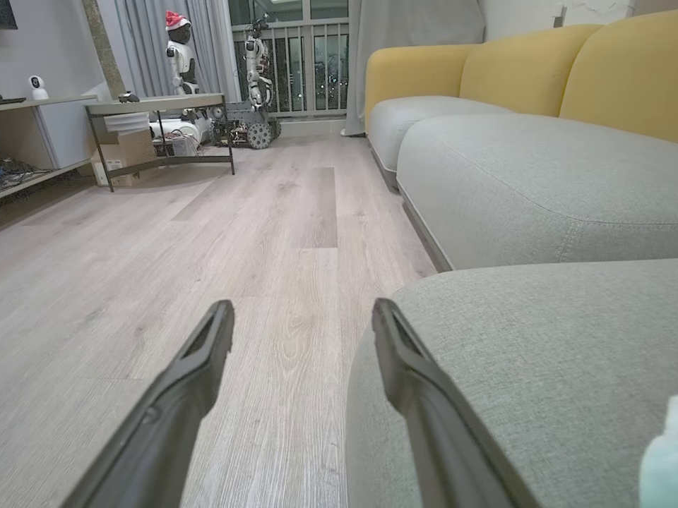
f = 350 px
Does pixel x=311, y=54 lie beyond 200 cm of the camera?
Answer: yes
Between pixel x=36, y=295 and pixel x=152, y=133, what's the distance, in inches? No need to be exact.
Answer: About 63 in, straight-line.
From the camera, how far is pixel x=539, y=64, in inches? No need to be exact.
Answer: 62 in.
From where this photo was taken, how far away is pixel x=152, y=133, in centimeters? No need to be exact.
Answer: Somewhere near 223 cm.
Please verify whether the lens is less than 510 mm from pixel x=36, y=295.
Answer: no
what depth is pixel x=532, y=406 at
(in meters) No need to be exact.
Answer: It's roughly 0.21 m from the lens.
